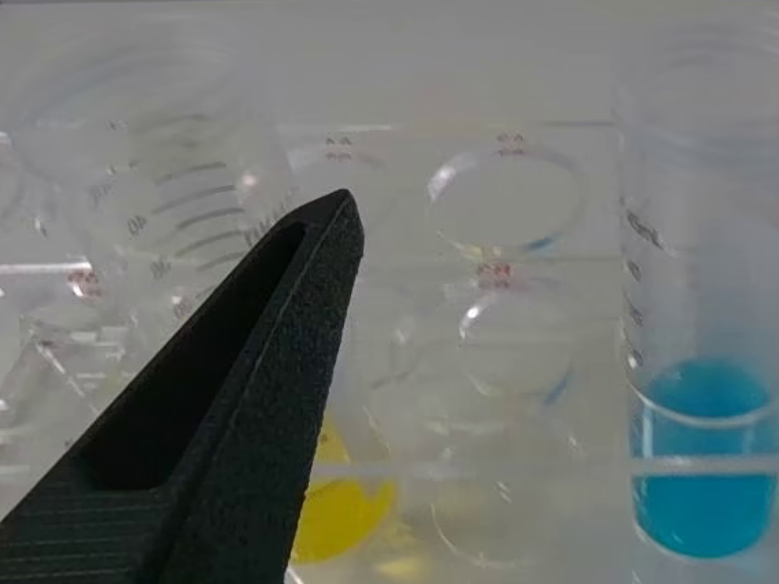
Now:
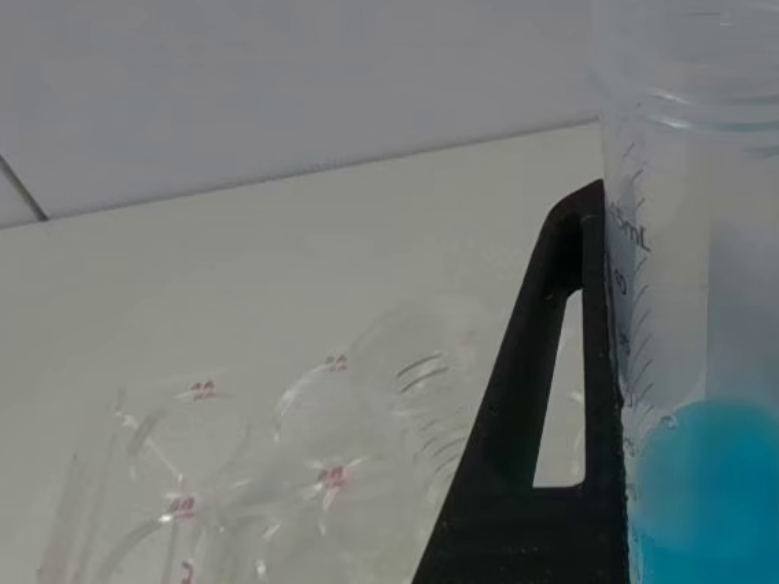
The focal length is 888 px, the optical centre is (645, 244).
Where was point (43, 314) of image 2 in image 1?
out of view
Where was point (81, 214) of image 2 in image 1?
[36, 2]
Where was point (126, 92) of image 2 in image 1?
out of view
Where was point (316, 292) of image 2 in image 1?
[254, 115]
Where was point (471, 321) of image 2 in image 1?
[417, 172]
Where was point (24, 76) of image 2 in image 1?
out of view
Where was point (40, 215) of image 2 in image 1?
out of view
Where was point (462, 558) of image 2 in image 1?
on the gripper
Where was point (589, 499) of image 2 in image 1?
on the gripper
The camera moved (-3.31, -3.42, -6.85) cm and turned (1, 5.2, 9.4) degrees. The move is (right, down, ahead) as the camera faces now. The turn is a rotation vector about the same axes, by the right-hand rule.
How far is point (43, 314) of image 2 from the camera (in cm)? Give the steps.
In image 1: out of view, so can't triangulate
Depth ≈ 36.1 cm
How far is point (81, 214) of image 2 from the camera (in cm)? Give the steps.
In image 1: (36, 2)
Lens distortion: too large to triangulate
Depth ≈ 40.3 cm
